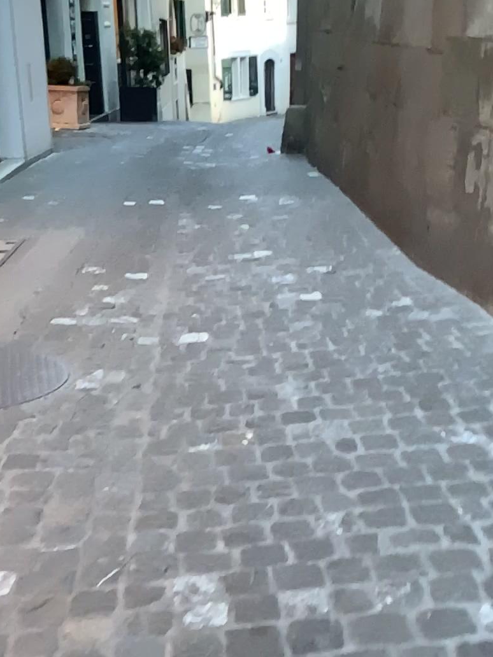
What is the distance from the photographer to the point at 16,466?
2.83 m

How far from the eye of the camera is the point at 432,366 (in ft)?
11.2

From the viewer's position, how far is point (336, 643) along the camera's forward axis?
77.0 inches

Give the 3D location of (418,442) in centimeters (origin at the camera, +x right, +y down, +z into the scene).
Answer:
(48, 32, 283)

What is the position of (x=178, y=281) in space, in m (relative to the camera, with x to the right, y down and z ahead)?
(-0.31, -0.22, 4.65)

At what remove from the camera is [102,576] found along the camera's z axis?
88.9 inches

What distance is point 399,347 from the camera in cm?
362

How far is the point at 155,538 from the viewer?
2.41 metres

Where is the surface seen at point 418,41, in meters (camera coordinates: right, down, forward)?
(0.81, -1.35, 4.77)

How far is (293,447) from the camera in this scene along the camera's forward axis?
285cm

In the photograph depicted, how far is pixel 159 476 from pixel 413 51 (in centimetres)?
292

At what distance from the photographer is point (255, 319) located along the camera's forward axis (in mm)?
4048

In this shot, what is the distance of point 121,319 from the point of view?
13.5 ft
